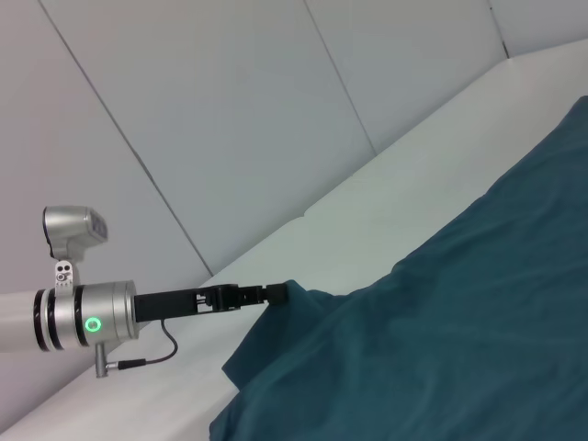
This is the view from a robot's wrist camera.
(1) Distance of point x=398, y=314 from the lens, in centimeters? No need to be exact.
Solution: 52 centimeters
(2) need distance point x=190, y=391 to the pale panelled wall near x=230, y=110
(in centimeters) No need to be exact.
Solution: 48 centimeters
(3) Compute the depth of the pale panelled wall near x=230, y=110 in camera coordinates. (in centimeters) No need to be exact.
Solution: 91 centimeters
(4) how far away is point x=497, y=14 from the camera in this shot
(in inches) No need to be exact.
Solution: 45 inches
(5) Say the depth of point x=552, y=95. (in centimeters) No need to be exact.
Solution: 86 centimeters
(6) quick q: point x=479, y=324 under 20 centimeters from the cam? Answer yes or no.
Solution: no
